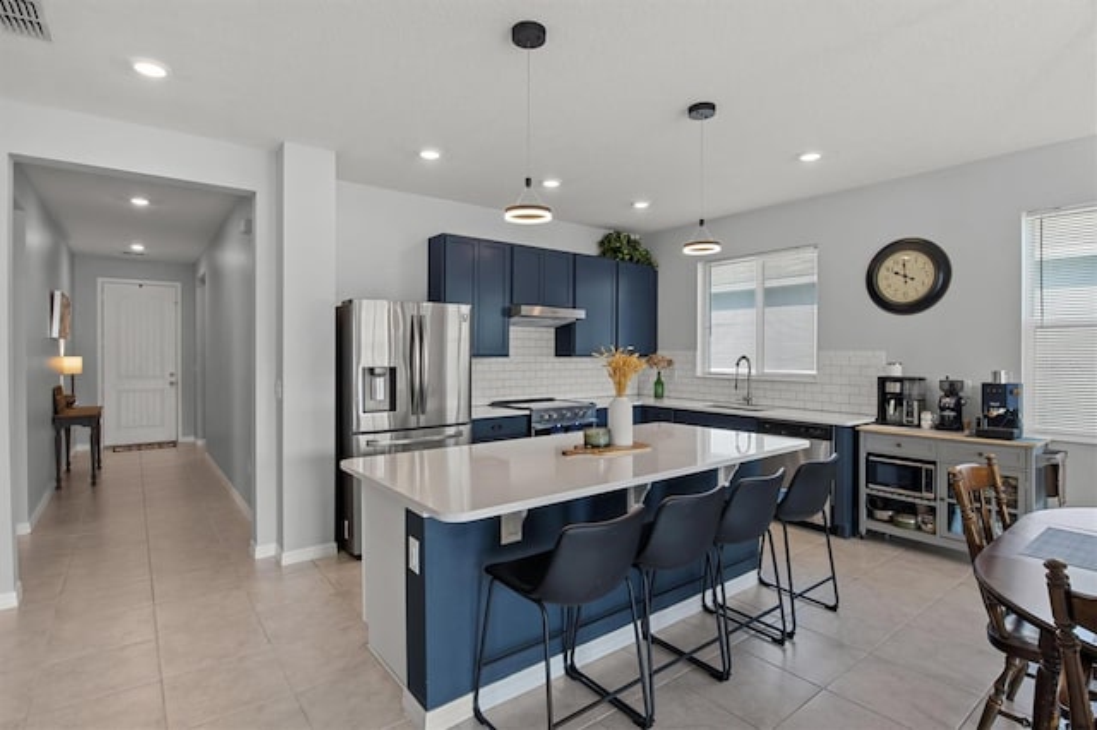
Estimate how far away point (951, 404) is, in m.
4.129
